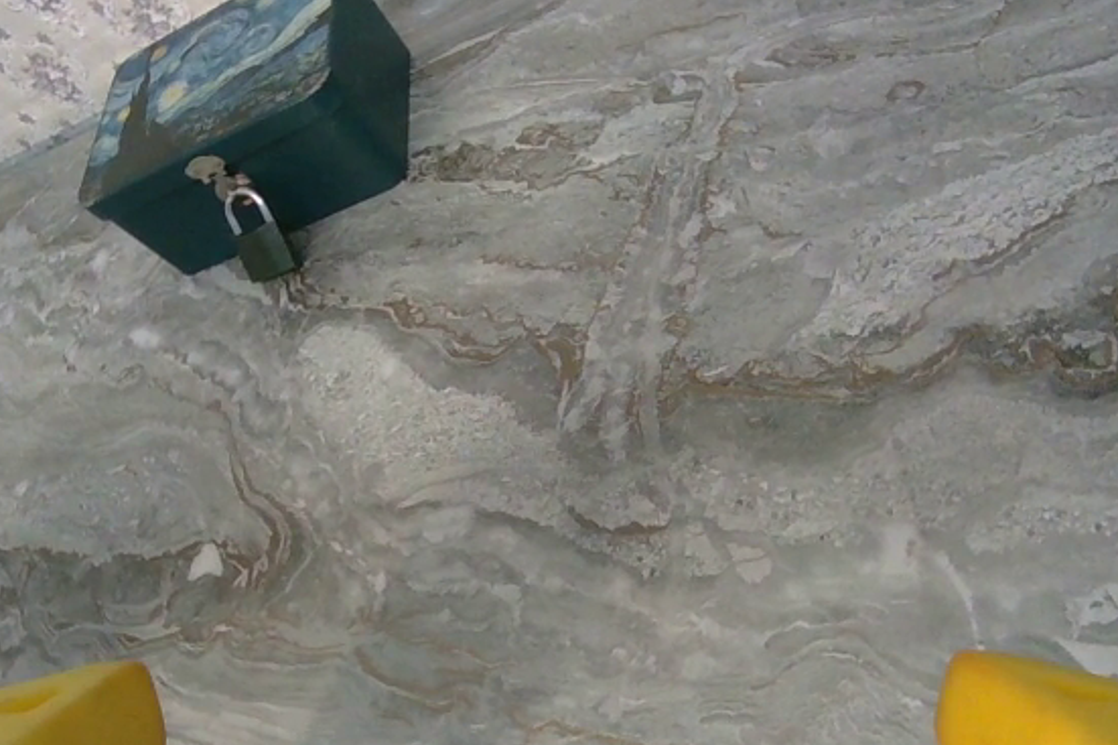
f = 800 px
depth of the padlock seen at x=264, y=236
0.434 metres
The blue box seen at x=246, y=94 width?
0.204 metres
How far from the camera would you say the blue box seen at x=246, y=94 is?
0.409 metres
